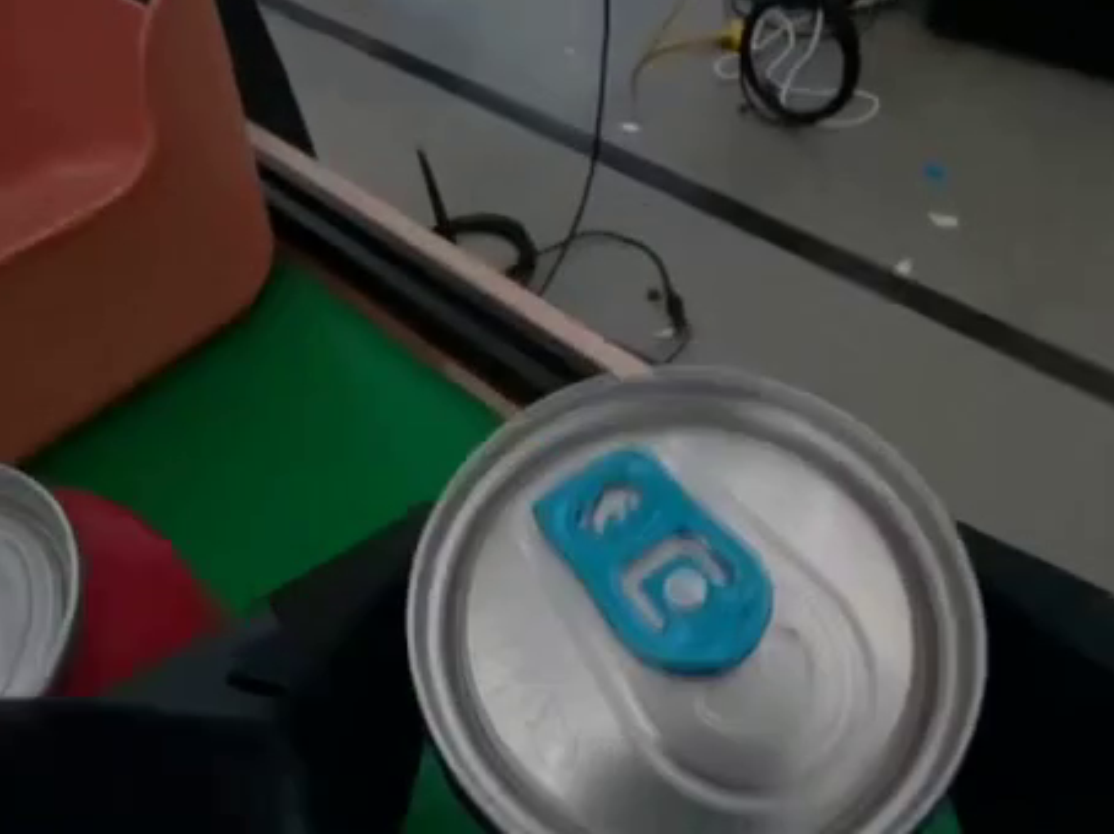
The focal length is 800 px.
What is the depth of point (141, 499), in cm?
24.5
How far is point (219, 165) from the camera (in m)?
0.245
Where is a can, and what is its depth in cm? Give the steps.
Position in the image: (698, 616)
Endpoints: (408, 603), (977, 598)
Size in the image = √((977 - 408)² + (603 - 598)²) = 569 px
Physical size ≈ 5.2 cm
Distance from the camera = focal length × physical size / size in the image = 800 × 5.2 / 569 = 7.3 cm
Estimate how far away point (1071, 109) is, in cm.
177.8
